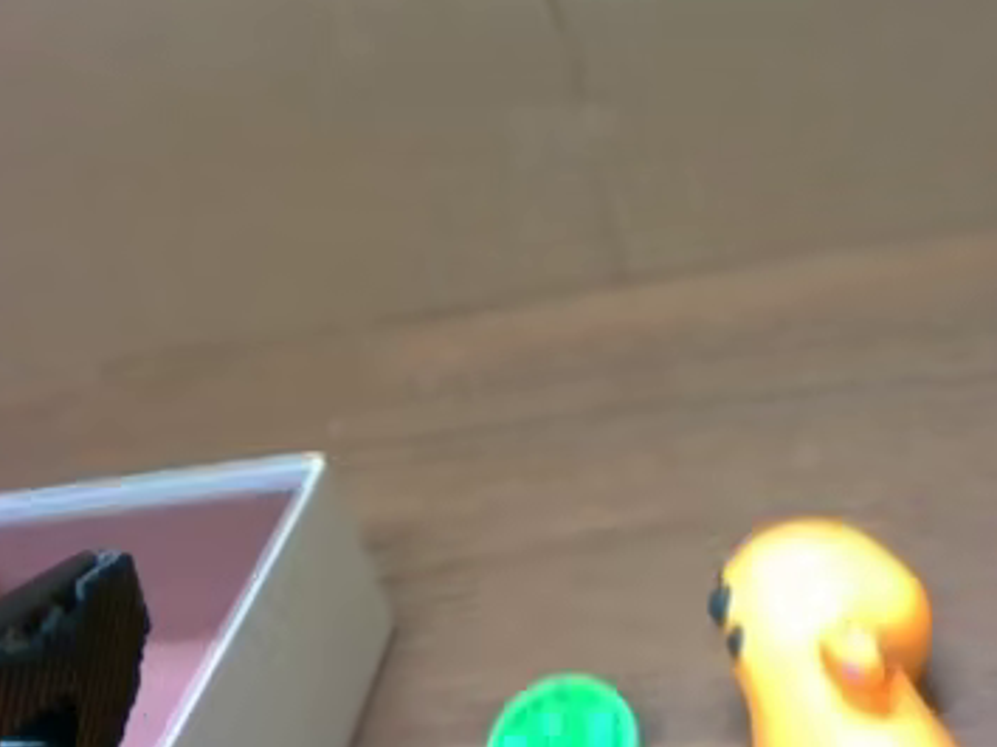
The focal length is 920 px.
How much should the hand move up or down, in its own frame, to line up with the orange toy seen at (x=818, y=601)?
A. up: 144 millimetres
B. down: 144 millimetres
B
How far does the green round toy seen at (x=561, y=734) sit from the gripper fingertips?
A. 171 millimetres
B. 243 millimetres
B
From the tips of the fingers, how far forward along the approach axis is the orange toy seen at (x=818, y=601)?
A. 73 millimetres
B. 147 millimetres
B
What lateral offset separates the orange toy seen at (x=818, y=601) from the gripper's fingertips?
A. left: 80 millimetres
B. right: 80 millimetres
B
